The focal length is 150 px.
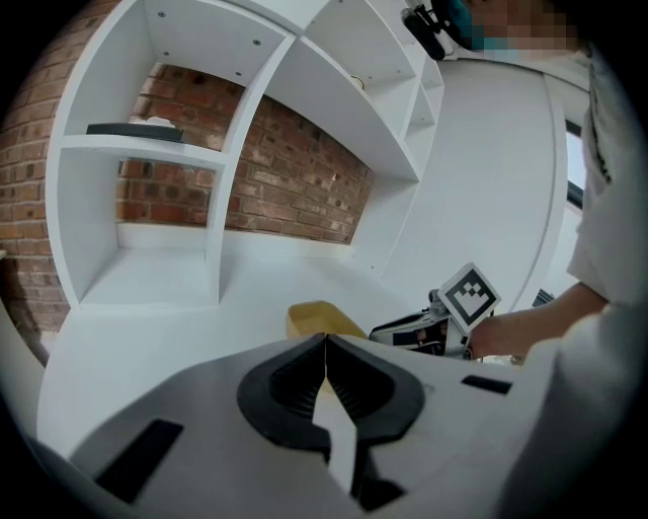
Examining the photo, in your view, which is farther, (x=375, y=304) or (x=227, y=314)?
(x=375, y=304)

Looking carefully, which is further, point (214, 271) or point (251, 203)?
point (251, 203)

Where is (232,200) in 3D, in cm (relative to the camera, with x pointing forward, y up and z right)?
(46.4, 20.0, -31.2)

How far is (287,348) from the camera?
3.05 inches

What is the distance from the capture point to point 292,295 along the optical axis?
1.274 ft

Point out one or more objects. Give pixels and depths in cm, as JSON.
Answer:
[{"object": "container", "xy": [322, 320], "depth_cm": 31.7}]

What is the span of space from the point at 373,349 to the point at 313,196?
2.285ft

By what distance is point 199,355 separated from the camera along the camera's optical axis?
161 millimetres

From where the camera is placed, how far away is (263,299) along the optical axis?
13.08 inches

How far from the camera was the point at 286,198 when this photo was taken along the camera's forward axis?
596 millimetres

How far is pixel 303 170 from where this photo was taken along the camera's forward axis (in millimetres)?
587

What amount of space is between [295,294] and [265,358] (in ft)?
1.107

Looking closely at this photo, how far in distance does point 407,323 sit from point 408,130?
0.924 m

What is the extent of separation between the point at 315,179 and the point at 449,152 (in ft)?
2.128

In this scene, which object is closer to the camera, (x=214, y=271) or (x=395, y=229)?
(x=214, y=271)

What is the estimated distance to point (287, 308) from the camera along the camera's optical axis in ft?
1.099

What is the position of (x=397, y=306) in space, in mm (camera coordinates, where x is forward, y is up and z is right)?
(525, -181, 277)

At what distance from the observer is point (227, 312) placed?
0.256 metres
